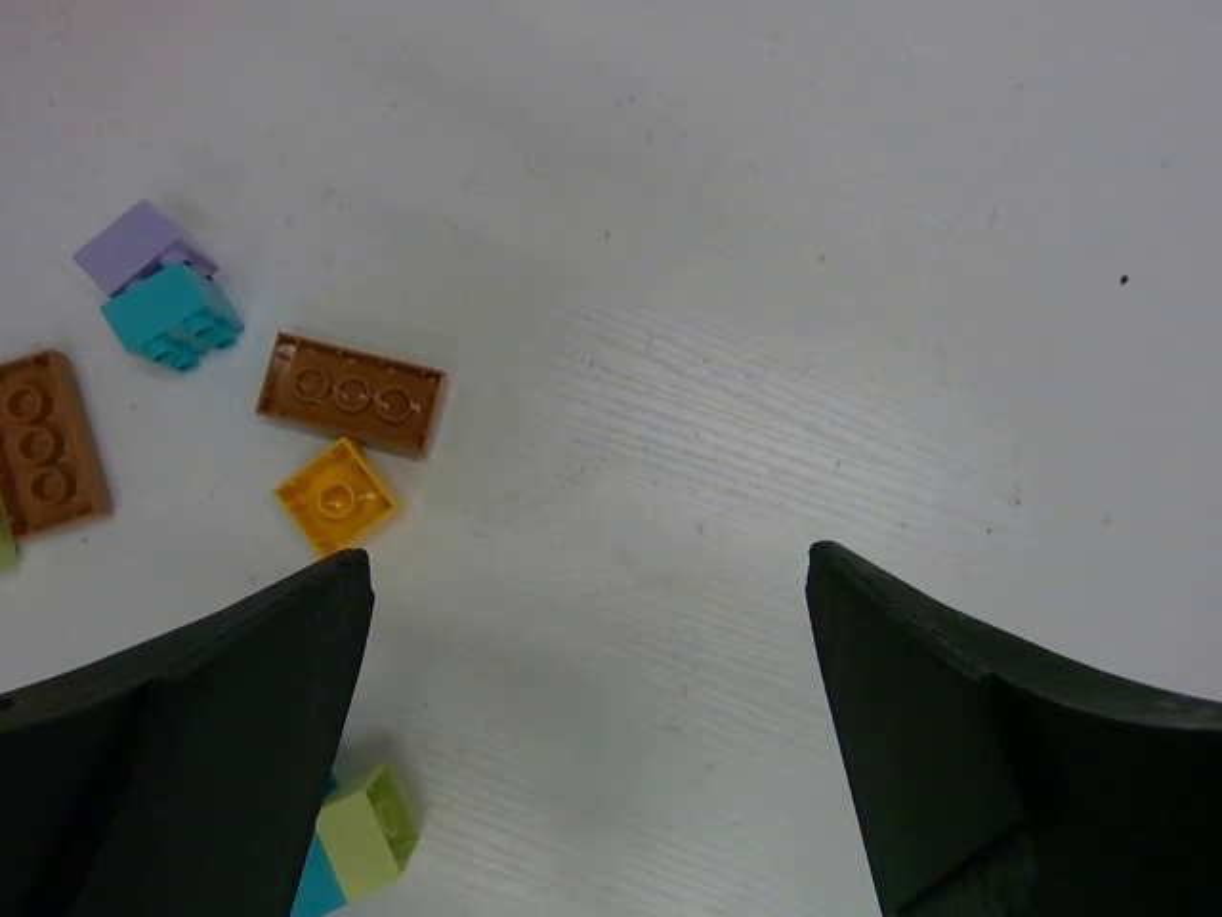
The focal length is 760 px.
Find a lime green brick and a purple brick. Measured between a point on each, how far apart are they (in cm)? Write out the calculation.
Lime green brick: at (367, 831), depth ≈ 24.5 cm
Purple brick: at (142, 239), depth ≈ 25.9 cm
Difference in the image plane ≈ 21.5 cm
Depth difference = 25.9 − 24.5 = 1.4 cm
Straight-line distance = √(difference in the image plane² + depth difference²) = √(21.5² + 1.4²) = 21.5 cm
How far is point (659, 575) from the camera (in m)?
0.29
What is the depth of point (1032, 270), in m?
0.31
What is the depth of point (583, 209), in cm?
30.1
